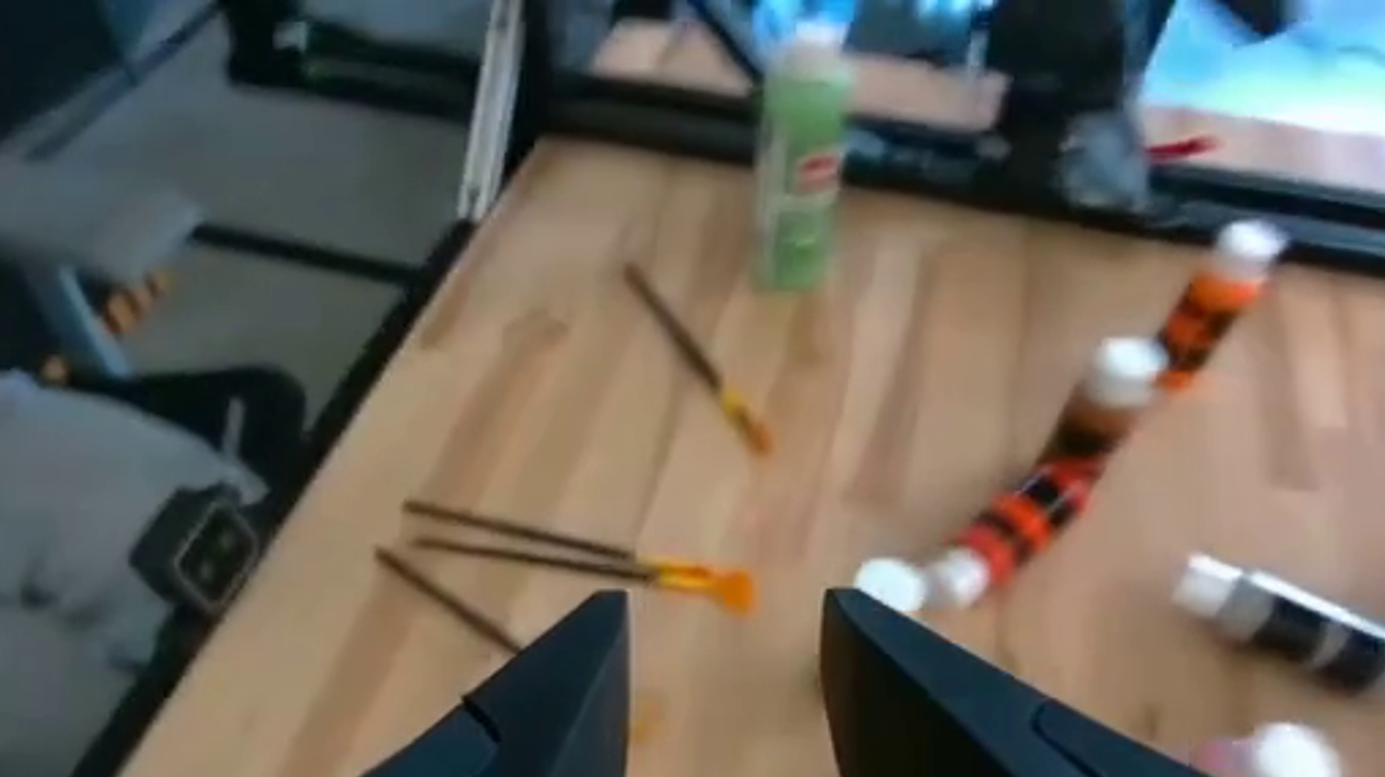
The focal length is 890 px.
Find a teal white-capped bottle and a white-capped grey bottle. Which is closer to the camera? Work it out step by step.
Teal white-capped bottle: pixel (808, 85), depth ≈ 47.7 cm
White-capped grey bottle: pixel (1269, 614), depth ≈ 40.7 cm
Comparison: 40.7 < 47.7
Answer: white-capped grey bottle
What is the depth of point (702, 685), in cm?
42.2
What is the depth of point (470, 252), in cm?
61.1
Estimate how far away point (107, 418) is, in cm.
67.0
